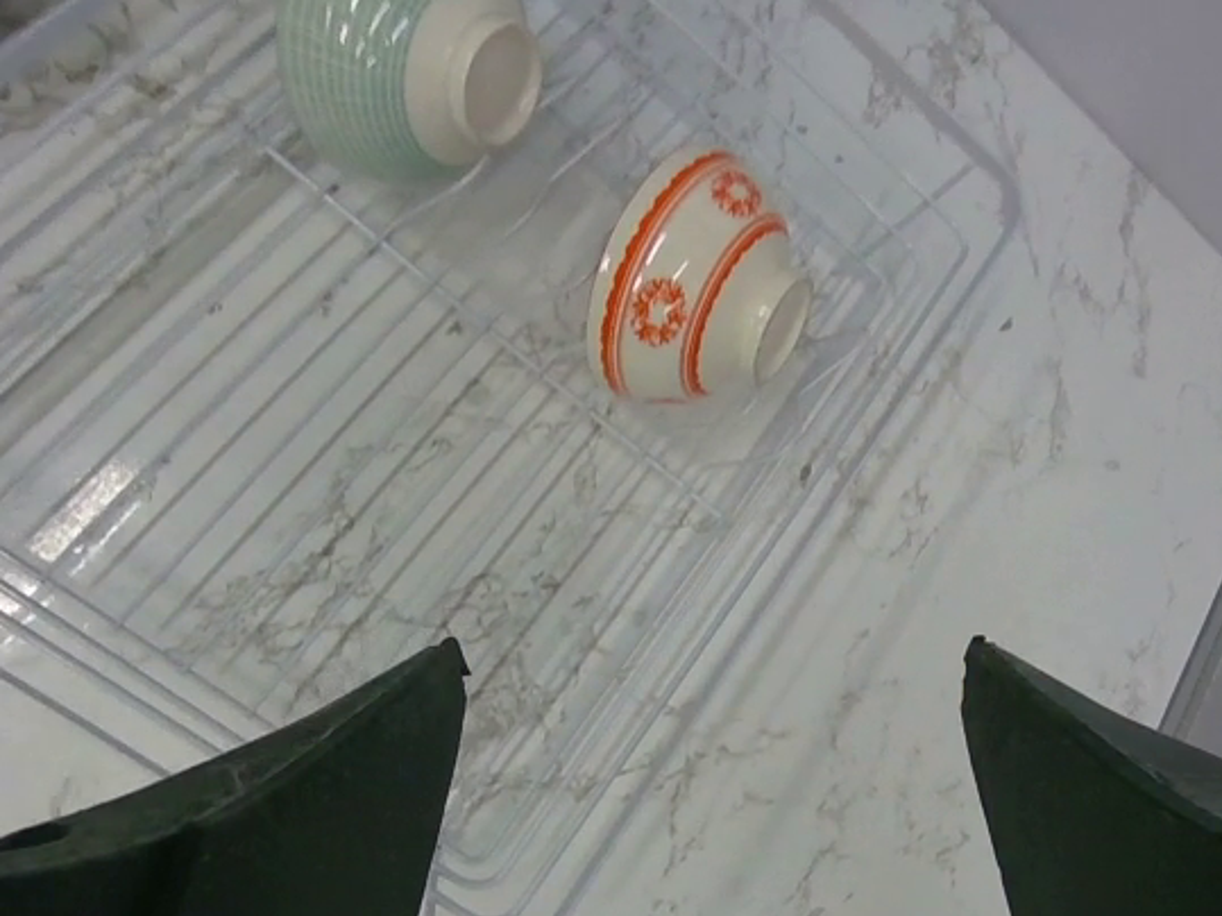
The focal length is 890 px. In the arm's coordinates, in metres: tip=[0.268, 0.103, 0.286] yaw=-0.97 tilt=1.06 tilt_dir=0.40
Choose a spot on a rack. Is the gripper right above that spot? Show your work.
Rack: at (314, 436)
Spot straight below the gripper: (503, 685)
Offset right in the picture ~ -0.087 m
Offset up in the picture ~ 0.110 m
Picture right, in the arm's axes = (cos(yaw), sin(yaw)) = (cos(-0.97), sin(-0.97)) = (0.565, -0.825)
Picture up, in the arm's axes = (-sin(yaw), cos(yaw)) = (0.825, 0.565)
Move = offset right * picture right + offset up * picture up = -0.087 * (0.565, -0.825) + 0.110 * (0.825, 0.565) = (0.042, 0.134) m
New position = tip + move = (0.268, 0.103) + (0.042, 0.134) = (0.310, 0.237) m
Distance to move = sqrt(0.042**2 + 0.134**2) = 0.140 m
Lined up (within 0.02 m)? 0.140 >= 0.02, so no
